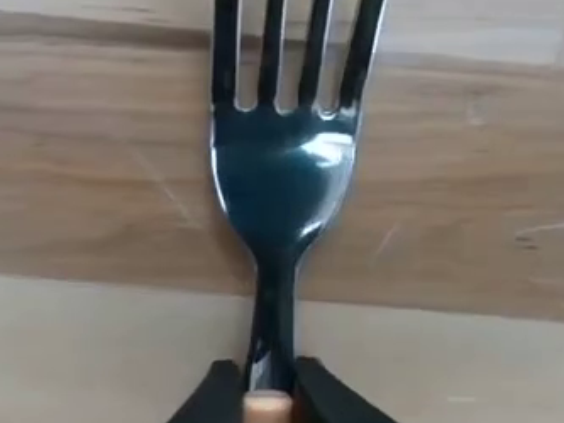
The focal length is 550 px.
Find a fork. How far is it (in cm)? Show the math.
Location: (283, 151)
Edge pixels: (213, 181), (348, 189)
Span in the image = sqrt((348 - 213)^2 + (189 - 181)^2) = 135 px
True span ≈ 2.1 cm
Distance = focal length * true span / span in the image = 550 * 2.1 / 135 = 8.6 cm
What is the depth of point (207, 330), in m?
0.10
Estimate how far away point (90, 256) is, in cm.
9.5
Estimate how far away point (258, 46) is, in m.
0.08
